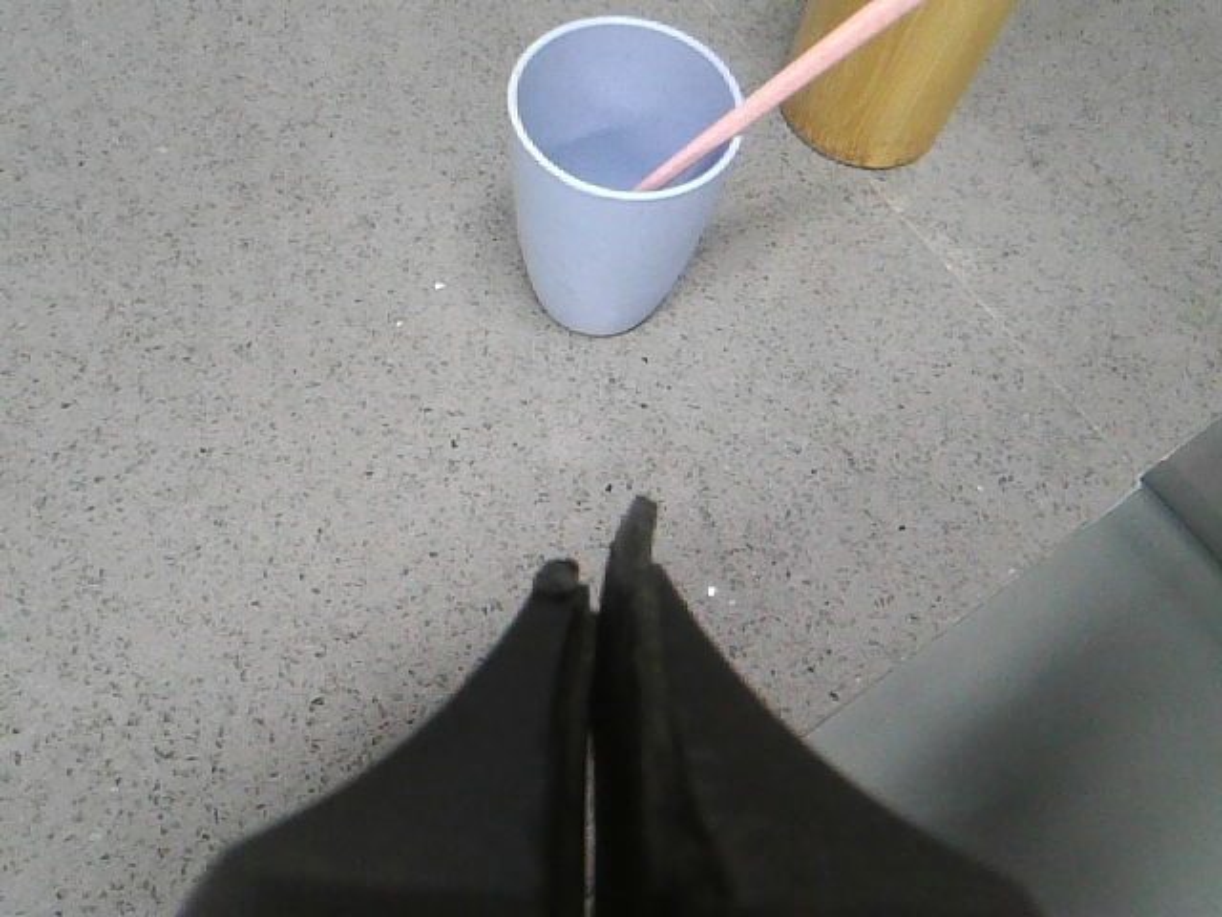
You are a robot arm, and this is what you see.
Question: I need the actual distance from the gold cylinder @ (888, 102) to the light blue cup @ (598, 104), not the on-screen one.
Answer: 14.2 cm

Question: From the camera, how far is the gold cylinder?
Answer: 41.2 cm

